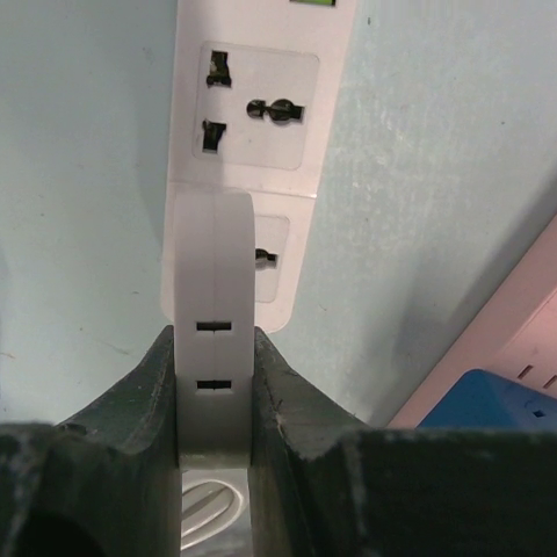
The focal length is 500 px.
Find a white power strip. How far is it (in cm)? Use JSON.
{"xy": [259, 46], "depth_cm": 13.8}
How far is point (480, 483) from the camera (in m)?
0.03
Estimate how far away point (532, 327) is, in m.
0.19
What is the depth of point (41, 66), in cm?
17.0
